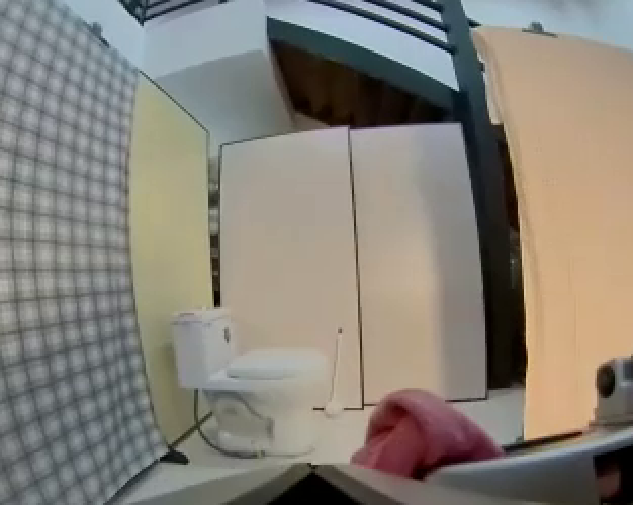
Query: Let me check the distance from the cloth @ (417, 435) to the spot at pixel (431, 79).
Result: about 2.44 m
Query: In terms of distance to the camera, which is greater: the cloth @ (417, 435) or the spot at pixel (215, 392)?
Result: the spot at pixel (215, 392)
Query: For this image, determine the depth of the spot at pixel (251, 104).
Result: about 2.47 m
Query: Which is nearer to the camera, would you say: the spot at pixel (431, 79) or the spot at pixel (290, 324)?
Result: the spot at pixel (290, 324)
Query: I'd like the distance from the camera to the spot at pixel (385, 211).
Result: about 1.78 m
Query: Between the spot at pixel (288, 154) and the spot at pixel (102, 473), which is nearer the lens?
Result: the spot at pixel (102, 473)
